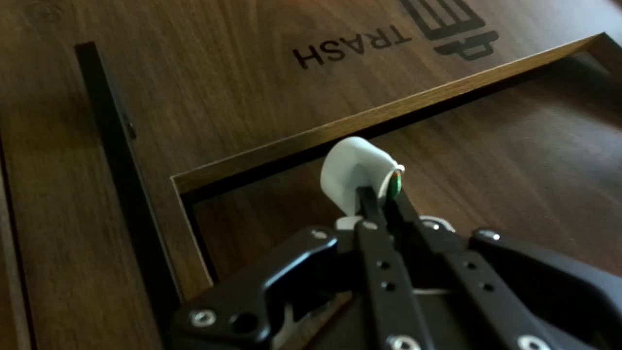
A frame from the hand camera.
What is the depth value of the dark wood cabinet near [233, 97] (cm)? 19.8 centimetres
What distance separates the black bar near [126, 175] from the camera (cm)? 13.5 centimetres
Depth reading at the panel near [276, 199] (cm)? 19.2 centimetres
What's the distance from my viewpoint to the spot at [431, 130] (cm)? 22.9 centimetres
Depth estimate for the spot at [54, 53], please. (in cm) 19.4 centimetres
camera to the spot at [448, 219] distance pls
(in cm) 19.7 centimetres
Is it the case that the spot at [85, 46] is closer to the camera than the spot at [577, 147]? Yes
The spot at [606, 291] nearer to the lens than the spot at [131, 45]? Yes
